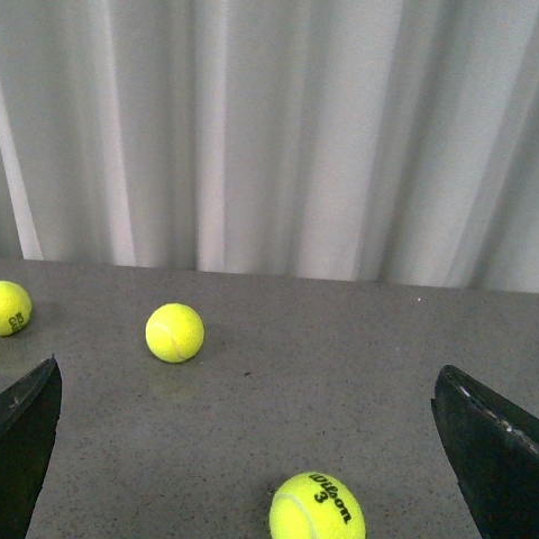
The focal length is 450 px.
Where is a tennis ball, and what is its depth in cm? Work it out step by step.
Position in the image: (313, 505)
Opposite edges: (272, 505), (358, 505)
Apparent size = 358 − 272 = 86 px
True size ≈ 6.1 cm
Depth = focal length × true size / apparent size = 450 × 6.1 / 86 = 31.9 cm
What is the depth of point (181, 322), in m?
0.501
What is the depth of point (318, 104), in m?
0.587
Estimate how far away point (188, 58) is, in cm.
58.0
